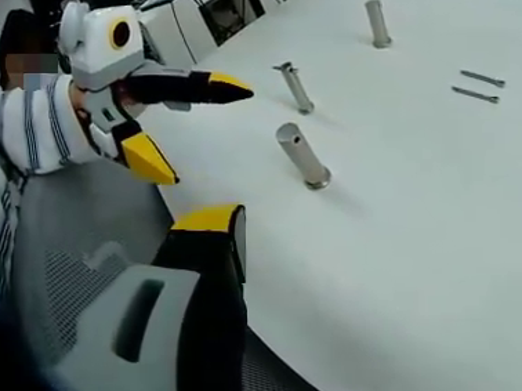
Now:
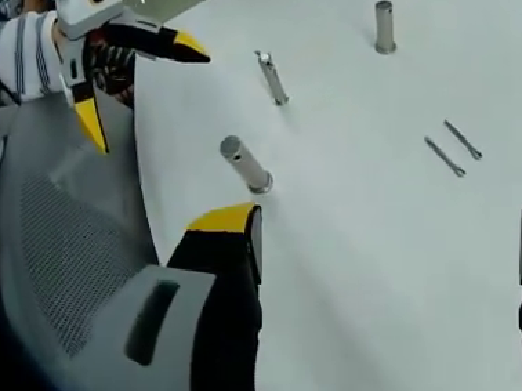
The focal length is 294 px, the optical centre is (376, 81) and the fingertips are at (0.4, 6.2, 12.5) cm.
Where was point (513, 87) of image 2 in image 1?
[502, 34]
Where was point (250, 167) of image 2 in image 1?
[308, 158]
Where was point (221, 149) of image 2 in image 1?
[278, 137]
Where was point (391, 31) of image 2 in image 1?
[384, 27]
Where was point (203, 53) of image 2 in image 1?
[244, 87]
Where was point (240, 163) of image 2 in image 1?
[299, 149]
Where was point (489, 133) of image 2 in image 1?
[503, 67]
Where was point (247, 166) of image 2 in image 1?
[305, 156]
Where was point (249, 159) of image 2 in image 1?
[306, 147]
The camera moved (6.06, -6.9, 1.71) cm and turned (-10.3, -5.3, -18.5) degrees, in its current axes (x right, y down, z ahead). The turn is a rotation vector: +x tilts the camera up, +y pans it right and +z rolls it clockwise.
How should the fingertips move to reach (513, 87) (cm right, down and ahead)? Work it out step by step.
Match in image 1: (502, 34)
Lens distortion: large, but it mostly cancels out here
Without the rotation = (502, 34) rotated by (10.3, 5.3, 18.5) degrees = (558, 26)
Parallax in y = 26 - 87 = -61 px
Pixels from centre = 26 - 81 = -55 px
Depth = (focal length × move down - pixels from centre × move ahead) / parallax = (294 × (-6.9) - (-55) × 1.71) / (-61) = (-2028.6 - (-94.05)) / (-61) = -1934.55 / (-61) = 31.7 cm
Right of the camera ≈ 15.9 cm
Down from the camera ≈ 0.8 cm
Offset = (right, down, depth) - fingertips = (15.9, 0.8, 31.7) - (0.4, 6.2, 12.5) = (15.5, -5.4, 19.2) cm
Between the fingers? no
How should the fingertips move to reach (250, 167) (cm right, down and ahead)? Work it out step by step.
Match in image 1: (308, 158)
Lens distortion: too large to triangulate
Estimated depth ≈ 21.5 cm
Right of the camera ≈ -10.2 cm
Down from the camera ≈ 7.0 cm
Offset = (right, down, depth) - fingertips = (-10.2, 7.0, 21.5) - (0.4, 6.2, 12.5) = (-10.6, 0.8, 9.0) cm
Between the fingers? no
